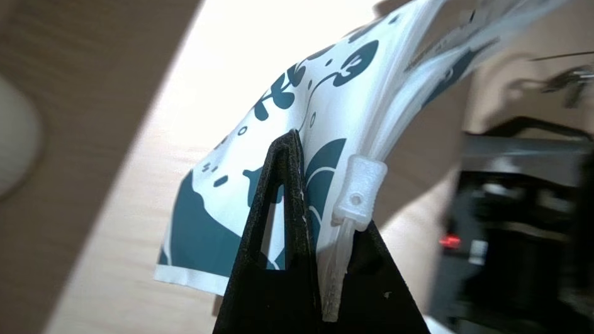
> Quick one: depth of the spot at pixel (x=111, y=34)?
0.30m
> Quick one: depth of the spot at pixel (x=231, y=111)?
0.27m
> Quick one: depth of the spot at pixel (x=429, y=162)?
0.26m
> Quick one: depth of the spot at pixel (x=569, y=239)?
0.47m
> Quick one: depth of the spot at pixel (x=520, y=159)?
0.80m
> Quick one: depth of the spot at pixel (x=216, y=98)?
0.28m
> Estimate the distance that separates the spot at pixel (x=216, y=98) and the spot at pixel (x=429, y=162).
0.15m
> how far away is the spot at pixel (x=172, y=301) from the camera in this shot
0.24m
